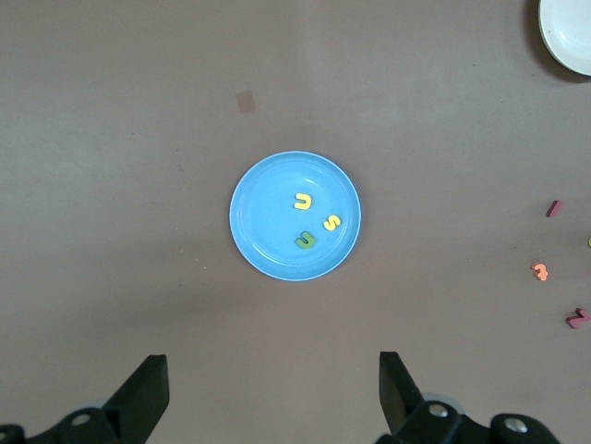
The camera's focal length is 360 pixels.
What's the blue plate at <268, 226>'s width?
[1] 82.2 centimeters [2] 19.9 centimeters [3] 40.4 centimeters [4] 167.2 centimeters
[2]
